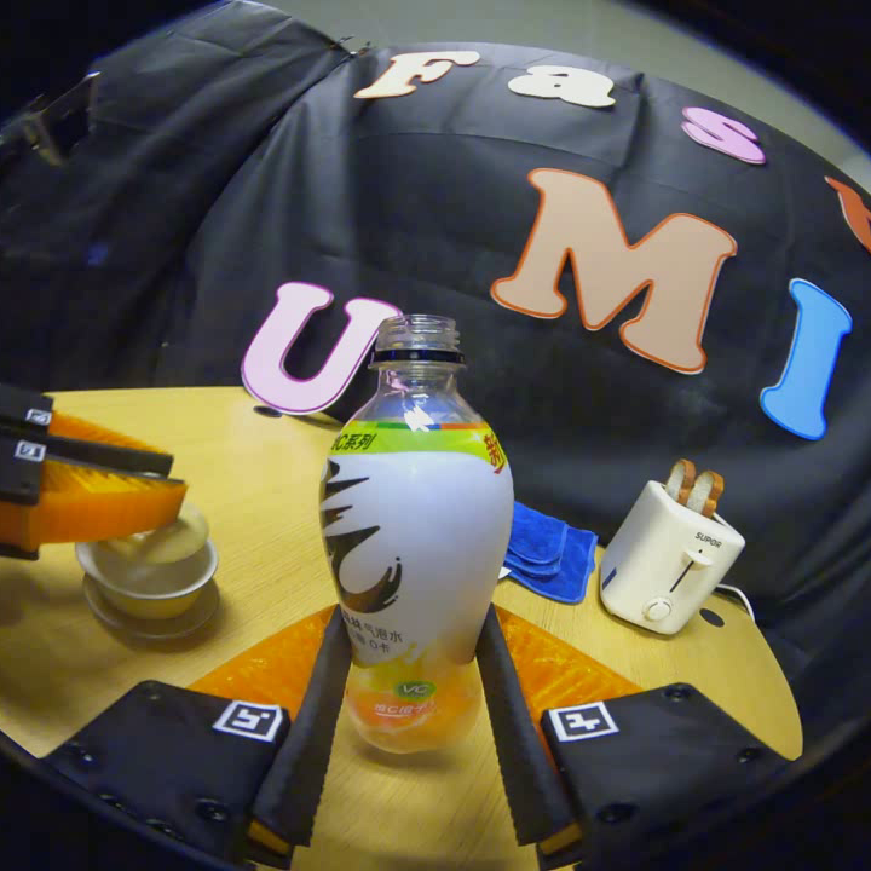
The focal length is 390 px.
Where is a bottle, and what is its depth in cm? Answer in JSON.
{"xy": [420, 479], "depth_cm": 9.7}
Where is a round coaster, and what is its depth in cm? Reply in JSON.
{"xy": [151, 630], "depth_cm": 18.7}
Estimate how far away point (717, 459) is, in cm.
49.4
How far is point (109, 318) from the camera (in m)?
0.62
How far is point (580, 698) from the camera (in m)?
0.08
